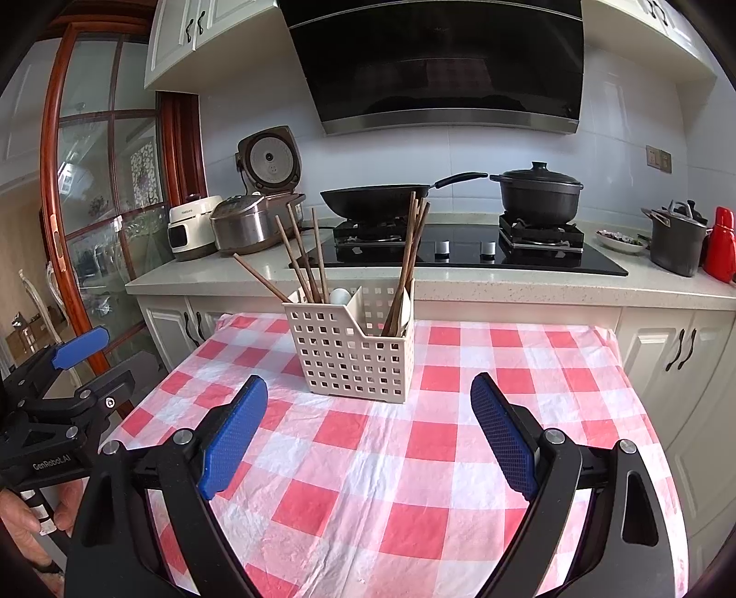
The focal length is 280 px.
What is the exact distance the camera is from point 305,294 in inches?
14.74

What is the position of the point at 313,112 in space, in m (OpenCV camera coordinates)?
(-0.221, -0.760, 0.926)

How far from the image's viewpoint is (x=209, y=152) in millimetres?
1105

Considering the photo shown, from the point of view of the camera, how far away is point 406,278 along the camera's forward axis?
1.130ft

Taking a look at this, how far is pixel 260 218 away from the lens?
81.3 centimetres

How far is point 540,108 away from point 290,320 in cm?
95.9

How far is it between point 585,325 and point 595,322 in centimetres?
2.5

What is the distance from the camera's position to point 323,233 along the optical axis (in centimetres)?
98.1

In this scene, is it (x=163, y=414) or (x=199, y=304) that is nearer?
(x=163, y=414)

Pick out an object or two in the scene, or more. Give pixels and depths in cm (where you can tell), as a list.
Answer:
- beige perforated utensil basket [350, 354]: 34.0 cm
- red-and-white checked tablecloth [396, 460]: 27.9 cm
- white spoon [339, 296]: 37.6 cm
- glass door [92, 207]

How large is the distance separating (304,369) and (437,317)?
281 millimetres

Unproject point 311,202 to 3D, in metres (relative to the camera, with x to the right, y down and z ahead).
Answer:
(-0.241, -0.420, 1.105)

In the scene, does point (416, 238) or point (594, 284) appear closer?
point (416, 238)

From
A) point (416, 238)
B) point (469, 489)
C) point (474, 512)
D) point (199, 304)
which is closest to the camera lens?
point (474, 512)

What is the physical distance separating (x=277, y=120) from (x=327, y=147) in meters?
0.274

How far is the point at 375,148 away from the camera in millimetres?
946

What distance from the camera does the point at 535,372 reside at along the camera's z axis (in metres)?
0.371

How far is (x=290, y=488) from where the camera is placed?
9.87 inches
